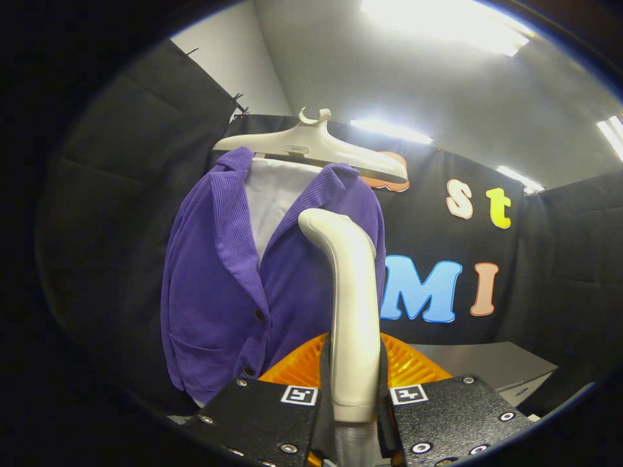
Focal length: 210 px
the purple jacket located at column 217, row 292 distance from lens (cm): 28.5
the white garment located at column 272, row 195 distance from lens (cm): 33.3
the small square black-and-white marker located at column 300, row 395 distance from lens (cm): 5.7
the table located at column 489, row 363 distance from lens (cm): 32.3
